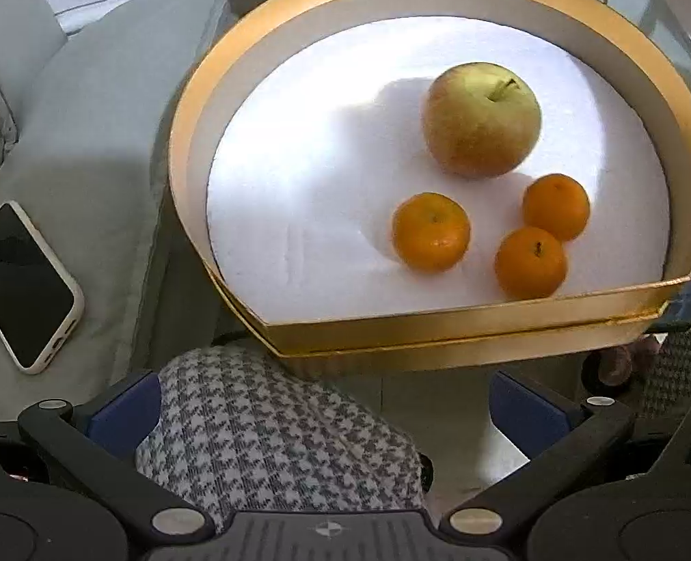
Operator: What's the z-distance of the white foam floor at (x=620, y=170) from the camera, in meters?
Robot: 0.32m
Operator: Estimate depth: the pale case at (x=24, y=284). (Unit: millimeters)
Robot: 340mm
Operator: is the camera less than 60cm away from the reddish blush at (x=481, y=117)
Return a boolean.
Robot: true
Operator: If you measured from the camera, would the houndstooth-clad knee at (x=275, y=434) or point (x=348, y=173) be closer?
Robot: the houndstooth-clad knee at (x=275, y=434)
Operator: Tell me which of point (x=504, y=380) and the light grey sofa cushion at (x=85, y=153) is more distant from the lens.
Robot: the light grey sofa cushion at (x=85, y=153)
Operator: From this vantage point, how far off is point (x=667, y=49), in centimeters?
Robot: 45cm
